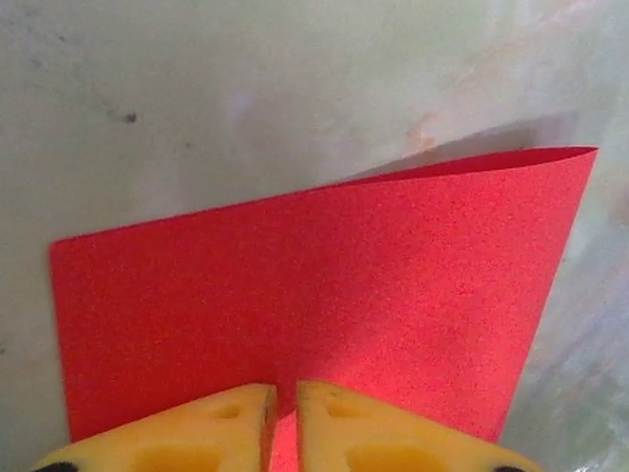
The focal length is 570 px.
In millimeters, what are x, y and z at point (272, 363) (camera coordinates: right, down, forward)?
(-7, 20, 89)

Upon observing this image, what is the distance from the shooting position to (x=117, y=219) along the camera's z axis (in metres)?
0.06

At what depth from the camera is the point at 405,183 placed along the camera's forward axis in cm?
8.8

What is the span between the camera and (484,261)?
0.11 m

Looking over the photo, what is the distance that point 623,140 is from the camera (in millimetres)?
129

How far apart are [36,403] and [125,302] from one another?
0.02 meters

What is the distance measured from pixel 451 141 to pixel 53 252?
0.207 feet

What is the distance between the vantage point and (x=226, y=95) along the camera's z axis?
0.07m

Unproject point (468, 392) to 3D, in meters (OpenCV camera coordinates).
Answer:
(0.034, 0.035, 0.131)

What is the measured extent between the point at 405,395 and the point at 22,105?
90mm

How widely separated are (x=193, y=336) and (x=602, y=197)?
103 millimetres

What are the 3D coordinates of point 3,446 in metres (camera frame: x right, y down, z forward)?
(-0.038, 0.026, 0.068)

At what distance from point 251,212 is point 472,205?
0.04 metres

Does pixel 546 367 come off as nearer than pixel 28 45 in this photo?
No

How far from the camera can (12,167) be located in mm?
55

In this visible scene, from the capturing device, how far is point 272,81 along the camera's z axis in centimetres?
6.8

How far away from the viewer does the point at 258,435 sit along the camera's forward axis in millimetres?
72

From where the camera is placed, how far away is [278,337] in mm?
87

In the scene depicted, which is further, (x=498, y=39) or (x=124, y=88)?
(x=498, y=39)

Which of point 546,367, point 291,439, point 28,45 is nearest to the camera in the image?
point 28,45

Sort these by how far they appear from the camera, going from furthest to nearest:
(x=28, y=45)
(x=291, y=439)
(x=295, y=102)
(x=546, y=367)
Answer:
(x=546, y=367), (x=291, y=439), (x=295, y=102), (x=28, y=45)

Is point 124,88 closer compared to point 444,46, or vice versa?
point 124,88
